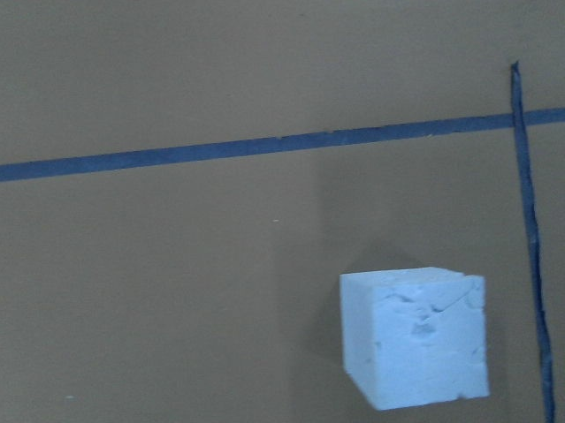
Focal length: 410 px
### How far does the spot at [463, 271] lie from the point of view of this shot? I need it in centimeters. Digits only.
27.6

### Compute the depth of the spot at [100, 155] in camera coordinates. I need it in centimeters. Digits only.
24.8

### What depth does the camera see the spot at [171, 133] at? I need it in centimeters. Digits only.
25.4

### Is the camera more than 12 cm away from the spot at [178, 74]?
Yep.

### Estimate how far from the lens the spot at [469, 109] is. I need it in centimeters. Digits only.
28.1

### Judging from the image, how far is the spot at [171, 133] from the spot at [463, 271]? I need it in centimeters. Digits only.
21.1

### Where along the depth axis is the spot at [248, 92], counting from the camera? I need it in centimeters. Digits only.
26.2

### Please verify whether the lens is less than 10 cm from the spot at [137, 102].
Nope.

